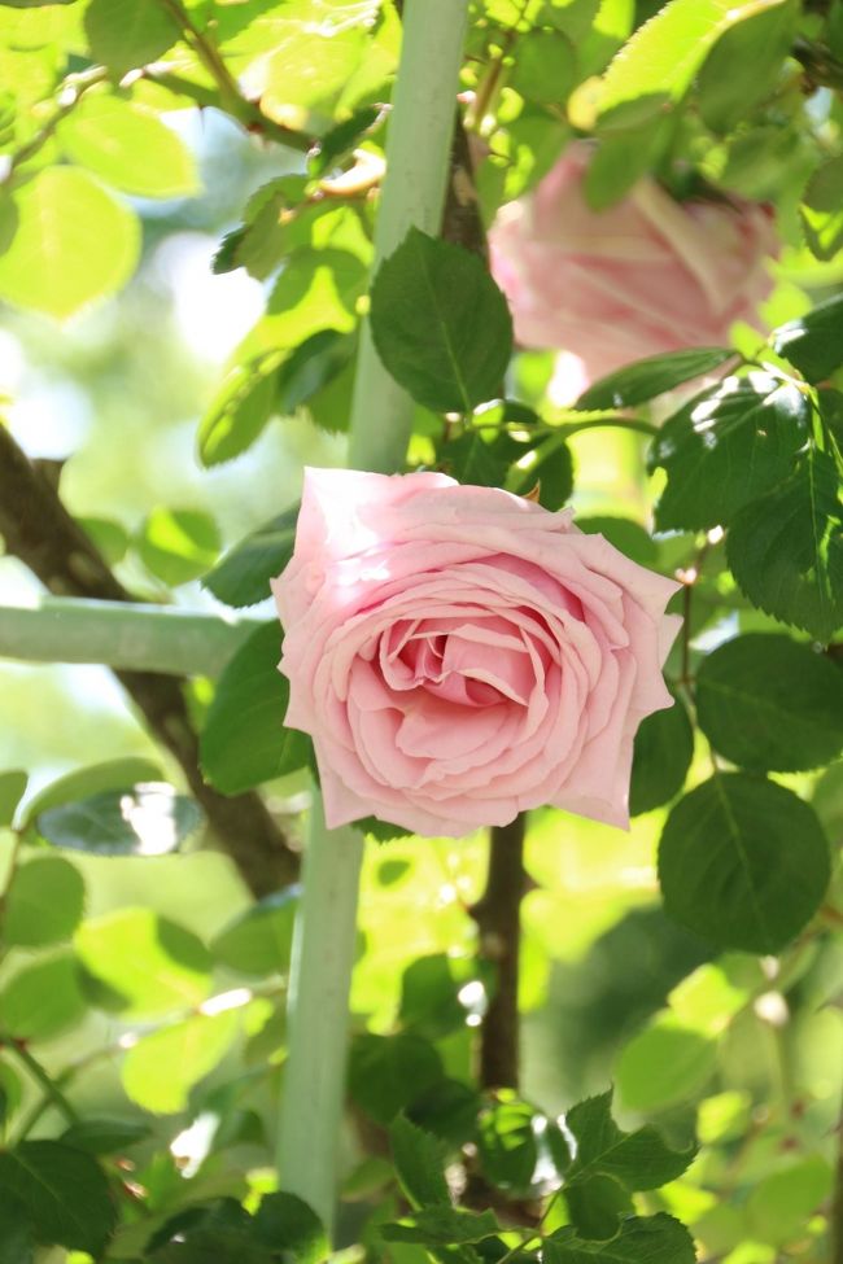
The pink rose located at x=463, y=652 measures 9 cm across.
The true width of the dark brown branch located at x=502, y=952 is 1 cm.
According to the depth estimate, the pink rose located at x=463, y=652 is 50 cm from the camera.
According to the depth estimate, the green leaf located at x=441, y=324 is 55 cm from the camera.
